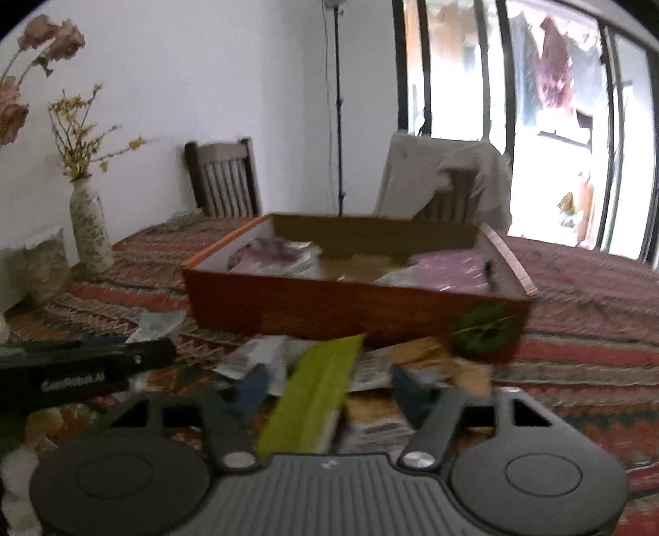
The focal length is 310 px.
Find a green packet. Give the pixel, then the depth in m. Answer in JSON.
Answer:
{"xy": [317, 392], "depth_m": 0.189}

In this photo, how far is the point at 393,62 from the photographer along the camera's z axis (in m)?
1.489

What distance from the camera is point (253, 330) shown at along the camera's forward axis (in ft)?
0.957

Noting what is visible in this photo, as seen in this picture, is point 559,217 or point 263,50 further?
point 559,217

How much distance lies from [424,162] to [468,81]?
45.93 inches

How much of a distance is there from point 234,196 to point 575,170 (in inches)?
152.29

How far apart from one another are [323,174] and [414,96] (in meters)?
0.814

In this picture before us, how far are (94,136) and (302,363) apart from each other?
736 mm

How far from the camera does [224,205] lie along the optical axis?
1014mm

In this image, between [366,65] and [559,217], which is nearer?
[366,65]

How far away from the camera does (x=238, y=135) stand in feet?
3.572

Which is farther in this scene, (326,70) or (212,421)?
(326,70)

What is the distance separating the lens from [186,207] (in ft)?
2.894

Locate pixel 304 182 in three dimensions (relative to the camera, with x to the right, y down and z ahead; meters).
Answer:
(-0.166, -0.737, 1.871)

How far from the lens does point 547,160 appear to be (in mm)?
2632

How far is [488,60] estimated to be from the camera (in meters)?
1.363

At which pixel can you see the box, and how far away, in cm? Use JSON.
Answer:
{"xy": [350, 307], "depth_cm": 25.0}

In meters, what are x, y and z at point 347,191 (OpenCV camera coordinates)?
(0.104, -0.671, 1.859)

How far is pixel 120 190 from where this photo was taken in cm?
61.5
